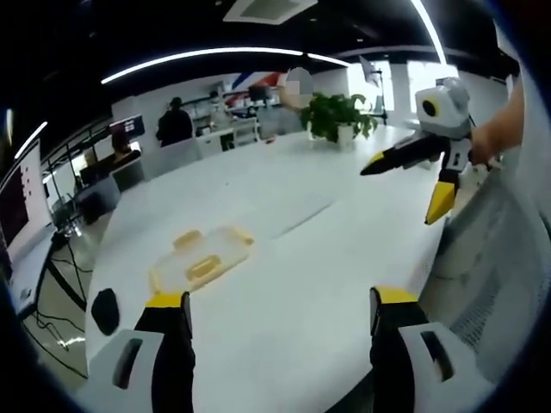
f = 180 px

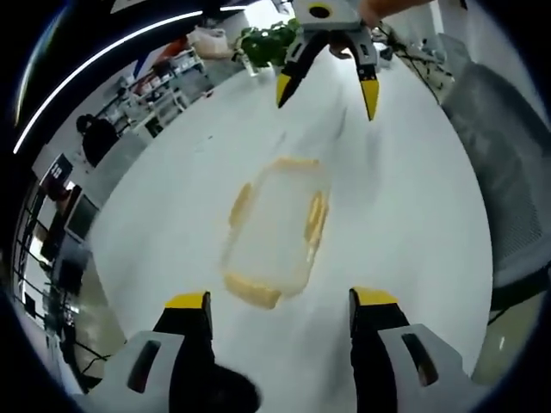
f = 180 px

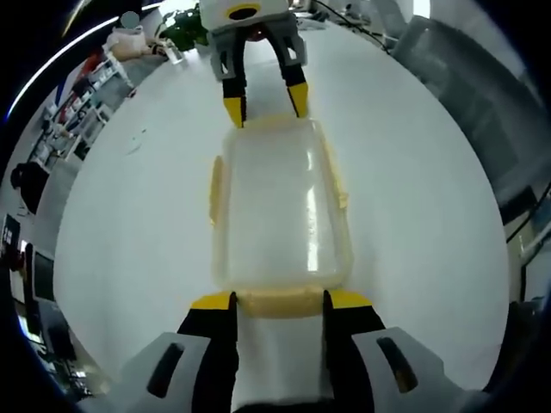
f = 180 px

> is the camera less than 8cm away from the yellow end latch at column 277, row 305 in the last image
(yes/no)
no
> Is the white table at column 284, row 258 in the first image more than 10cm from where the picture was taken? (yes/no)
yes
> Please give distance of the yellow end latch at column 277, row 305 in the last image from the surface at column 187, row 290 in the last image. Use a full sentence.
The distance from the yellow end latch at column 277, row 305 in the last image to the surface at column 187, row 290 in the last image is 9.3cm.
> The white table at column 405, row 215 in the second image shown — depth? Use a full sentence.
Looking through the camera, the white table at column 405, row 215 in the second image shown is about 18.1cm away.
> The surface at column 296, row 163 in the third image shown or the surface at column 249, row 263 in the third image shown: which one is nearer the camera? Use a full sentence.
Out of the surface at column 296, row 163 in the third image shown and the surface at column 249, row 263 in the third image shown, closest to the camera is the surface at column 249, row 263 in the third image shown.
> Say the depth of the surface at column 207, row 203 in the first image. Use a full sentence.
From the look of it, the surface at column 207, row 203 in the first image is 50.3cm from the camera.
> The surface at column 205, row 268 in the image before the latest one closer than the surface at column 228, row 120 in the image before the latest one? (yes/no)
yes
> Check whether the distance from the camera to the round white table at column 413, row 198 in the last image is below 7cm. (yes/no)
no
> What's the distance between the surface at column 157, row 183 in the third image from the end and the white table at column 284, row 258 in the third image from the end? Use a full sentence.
As the crow flies, the surface at column 157, row 183 in the third image from the end to the white table at column 284, row 258 in the third image from the end is 90.7cm.
